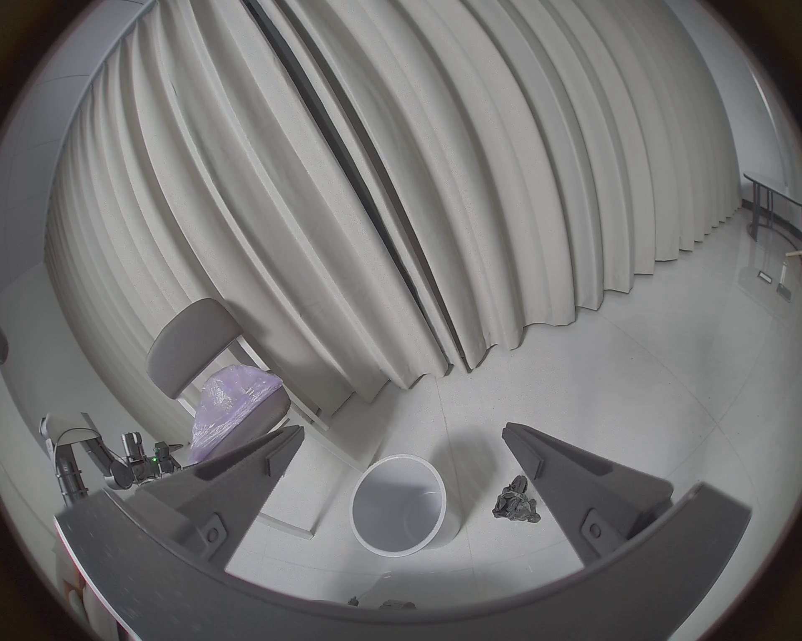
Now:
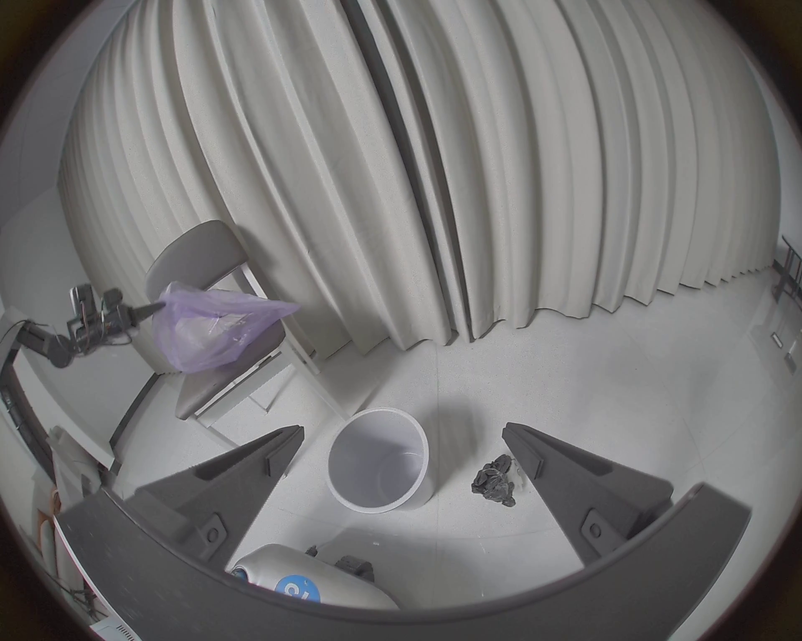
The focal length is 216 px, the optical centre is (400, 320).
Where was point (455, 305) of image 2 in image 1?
[445, 340]
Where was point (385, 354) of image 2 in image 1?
[389, 397]
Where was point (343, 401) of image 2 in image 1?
[357, 453]
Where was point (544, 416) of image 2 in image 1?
[553, 427]
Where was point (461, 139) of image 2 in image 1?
[419, 188]
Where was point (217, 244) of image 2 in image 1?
[210, 322]
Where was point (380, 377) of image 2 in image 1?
[388, 423]
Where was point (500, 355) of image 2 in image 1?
[499, 378]
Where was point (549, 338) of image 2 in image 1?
[542, 350]
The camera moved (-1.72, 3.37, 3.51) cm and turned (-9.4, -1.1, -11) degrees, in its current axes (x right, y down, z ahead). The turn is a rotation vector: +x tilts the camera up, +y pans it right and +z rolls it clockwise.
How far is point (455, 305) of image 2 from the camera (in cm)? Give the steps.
Same point in image 1: (445, 340)
Lens distortion: small
Without the rotation = (445, 340) rotated by (9.4, 1.1, 11) degrees = (448, 313)
Shift in y = 313 - 305 = 8 px, too small to triangulate
Depth ≈ 76.2 cm
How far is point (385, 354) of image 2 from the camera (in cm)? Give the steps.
Same point in image 1: (389, 397)
Lens distortion: small
Without the rotation = (389, 397) rotated by (9.4, 1.1, 11) degrees = (383, 356)
Shift in x = 383 - 385 = -2 px, too small to triangulate
Depth ≈ 97.7 cm
